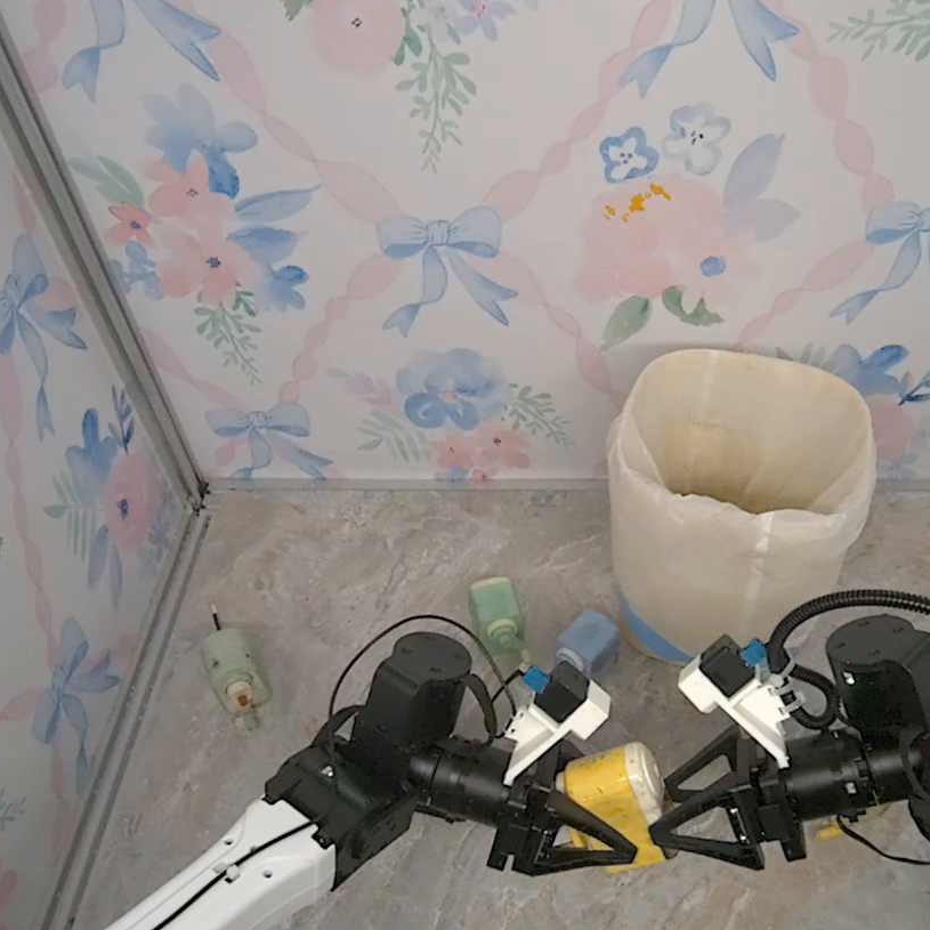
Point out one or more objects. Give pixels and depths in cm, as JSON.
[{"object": "pale green pencil sharpener", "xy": [236, 676], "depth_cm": 94.3}]
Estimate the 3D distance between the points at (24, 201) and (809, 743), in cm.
93.3
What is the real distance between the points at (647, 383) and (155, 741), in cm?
69.0
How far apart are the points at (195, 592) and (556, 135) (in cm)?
72.0
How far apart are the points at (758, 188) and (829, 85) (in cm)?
11.7
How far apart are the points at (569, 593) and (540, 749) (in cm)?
51.6
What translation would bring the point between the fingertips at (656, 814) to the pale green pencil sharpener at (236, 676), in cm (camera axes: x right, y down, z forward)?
-42.7, -6.6, 30.7
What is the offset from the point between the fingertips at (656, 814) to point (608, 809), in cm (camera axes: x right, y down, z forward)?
-3.7, -1.0, -2.5
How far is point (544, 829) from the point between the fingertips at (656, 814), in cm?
9.1
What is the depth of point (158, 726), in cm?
99.3
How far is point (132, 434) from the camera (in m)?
1.12
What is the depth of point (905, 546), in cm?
117.1
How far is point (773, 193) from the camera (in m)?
0.94
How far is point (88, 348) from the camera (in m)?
1.01
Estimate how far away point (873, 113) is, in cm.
87.7
